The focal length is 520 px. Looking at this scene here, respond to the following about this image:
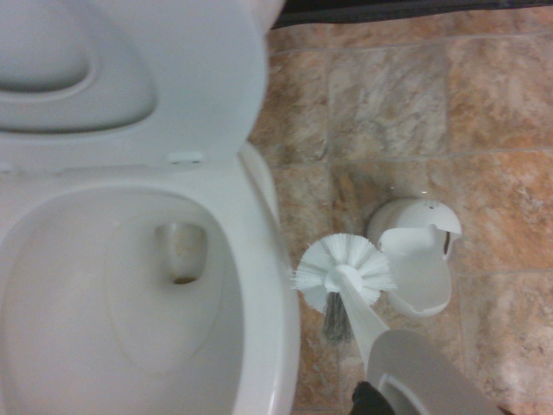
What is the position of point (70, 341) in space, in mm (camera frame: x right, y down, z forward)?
(-251, 172, 642)

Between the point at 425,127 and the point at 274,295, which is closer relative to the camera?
the point at 274,295

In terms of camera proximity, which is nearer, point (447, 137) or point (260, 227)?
point (260, 227)

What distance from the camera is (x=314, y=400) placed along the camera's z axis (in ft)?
2.764

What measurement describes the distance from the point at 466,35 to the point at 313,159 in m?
0.332

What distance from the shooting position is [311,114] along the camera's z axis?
35.39 inches

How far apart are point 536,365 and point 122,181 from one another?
2.237 ft

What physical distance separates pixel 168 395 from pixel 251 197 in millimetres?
286

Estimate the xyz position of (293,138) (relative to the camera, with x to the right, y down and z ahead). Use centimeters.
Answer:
(2.8, -10.6, 89.7)

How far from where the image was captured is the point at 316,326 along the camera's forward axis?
0.857 metres

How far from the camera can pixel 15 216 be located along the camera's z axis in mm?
510

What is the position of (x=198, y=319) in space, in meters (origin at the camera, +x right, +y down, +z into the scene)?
(-0.105, 0.159, 0.702)

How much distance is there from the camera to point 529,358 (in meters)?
0.817

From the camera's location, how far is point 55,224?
58.4 cm

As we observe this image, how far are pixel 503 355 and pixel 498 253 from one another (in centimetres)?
15.8

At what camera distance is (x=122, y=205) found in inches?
23.88

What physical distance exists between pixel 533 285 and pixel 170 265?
56.2 cm

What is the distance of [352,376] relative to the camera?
0.841m

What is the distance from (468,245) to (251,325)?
1.547ft

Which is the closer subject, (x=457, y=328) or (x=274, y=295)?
(x=274, y=295)

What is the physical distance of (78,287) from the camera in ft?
2.144
